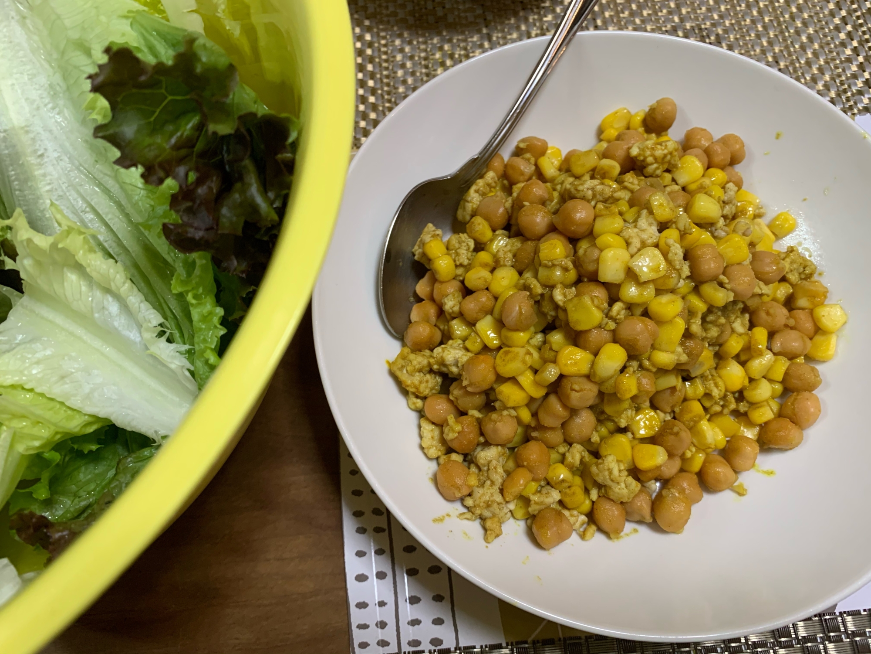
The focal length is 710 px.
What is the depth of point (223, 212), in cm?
16.7
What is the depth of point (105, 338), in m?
0.184
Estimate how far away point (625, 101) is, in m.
0.295
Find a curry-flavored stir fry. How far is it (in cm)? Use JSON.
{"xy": [609, 331], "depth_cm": 24.7}
